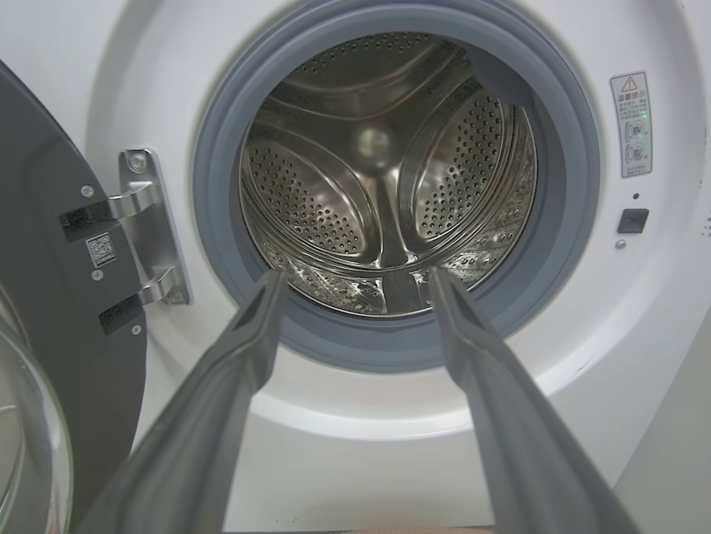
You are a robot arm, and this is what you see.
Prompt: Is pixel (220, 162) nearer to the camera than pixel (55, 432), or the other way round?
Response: Pixel (55, 432)

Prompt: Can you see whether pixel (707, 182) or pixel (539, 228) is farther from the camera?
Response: Pixel (539, 228)

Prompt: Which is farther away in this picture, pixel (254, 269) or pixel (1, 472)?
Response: Pixel (254, 269)

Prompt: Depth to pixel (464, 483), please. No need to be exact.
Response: Around 46 centimeters

